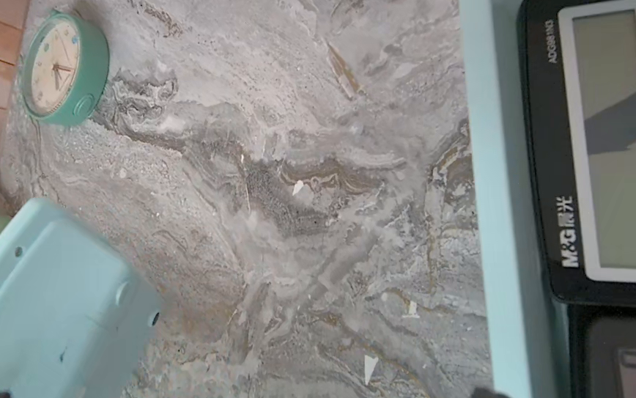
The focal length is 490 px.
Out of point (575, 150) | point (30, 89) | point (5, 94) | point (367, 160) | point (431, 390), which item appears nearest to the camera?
point (575, 150)

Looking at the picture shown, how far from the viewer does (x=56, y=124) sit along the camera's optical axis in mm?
541

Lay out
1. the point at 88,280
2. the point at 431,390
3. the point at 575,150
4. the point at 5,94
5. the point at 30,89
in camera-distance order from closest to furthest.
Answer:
the point at 88,280 < the point at 575,150 < the point at 431,390 < the point at 30,89 < the point at 5,94

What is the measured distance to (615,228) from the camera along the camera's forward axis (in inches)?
9.11

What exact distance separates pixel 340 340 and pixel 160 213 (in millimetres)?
212

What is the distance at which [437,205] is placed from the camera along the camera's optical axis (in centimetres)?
35.6

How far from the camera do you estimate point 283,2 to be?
16.90 inches

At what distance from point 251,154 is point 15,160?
39.7 cm

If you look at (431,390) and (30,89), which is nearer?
(431,390)

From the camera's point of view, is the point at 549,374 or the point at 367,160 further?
the point at 367,160

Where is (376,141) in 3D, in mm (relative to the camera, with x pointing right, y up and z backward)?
(41, 43, -379)

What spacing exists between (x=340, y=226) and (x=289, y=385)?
12.1 centimetres

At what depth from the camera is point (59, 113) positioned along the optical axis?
0.518 meters

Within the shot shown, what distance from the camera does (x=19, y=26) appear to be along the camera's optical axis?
2.186ft

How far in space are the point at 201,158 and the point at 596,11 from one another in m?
0.328

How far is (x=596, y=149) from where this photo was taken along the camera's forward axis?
0.235m

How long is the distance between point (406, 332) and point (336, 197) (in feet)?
0.332

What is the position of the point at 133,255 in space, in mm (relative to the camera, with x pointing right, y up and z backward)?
(-191, -52, -490)

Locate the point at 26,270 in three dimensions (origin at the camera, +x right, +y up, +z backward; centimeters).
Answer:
(-11.6, -2.6, -18.4)

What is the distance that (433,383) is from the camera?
1.148ft

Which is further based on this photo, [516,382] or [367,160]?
[367,160]

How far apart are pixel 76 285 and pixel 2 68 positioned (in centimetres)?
62.8

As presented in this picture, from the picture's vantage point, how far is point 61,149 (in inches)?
22.32
